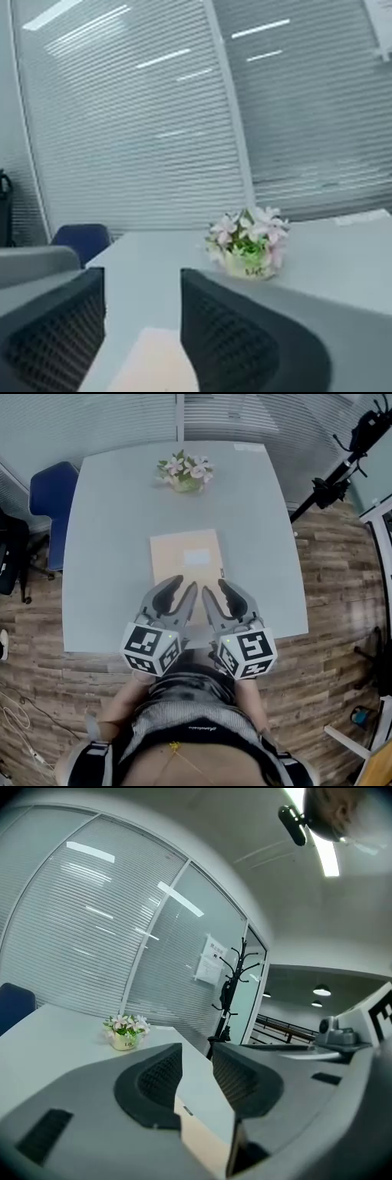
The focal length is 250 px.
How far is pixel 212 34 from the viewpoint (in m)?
0.79

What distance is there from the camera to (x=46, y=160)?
1156 mm

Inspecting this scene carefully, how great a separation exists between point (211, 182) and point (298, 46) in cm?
56.5

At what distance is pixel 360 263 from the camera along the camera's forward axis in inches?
22.86

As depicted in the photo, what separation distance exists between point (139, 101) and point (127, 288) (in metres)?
0.69

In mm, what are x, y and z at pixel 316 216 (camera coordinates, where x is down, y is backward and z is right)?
(78, -892, 424)

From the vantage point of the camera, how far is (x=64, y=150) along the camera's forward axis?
1103mm

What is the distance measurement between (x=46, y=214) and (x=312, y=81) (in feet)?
4.56

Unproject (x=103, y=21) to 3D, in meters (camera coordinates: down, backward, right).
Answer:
(-0.749, -0.870, -0.376)

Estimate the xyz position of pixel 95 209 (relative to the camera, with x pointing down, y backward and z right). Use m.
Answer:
(0.075, -1.145, -0.472)

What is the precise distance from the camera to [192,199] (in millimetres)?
997

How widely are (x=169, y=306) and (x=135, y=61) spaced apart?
2.849 feet

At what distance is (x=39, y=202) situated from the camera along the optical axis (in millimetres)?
1225

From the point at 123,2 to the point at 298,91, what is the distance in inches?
30.72

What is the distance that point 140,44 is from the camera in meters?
0.87

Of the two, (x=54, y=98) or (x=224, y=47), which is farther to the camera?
(x=54, y=98)

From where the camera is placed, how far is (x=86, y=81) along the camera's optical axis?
3.191 feet

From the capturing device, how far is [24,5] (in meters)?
0.94

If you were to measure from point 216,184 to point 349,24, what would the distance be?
717mm

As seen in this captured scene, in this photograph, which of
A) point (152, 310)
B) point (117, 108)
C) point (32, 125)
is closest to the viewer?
point (152, 310)

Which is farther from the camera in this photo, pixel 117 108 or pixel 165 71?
pixel 117 108

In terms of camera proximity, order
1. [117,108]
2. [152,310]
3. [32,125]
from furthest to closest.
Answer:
1. [32,125]
2. [117,108]
3. [152,310]

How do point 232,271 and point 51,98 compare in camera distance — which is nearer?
point 232,271
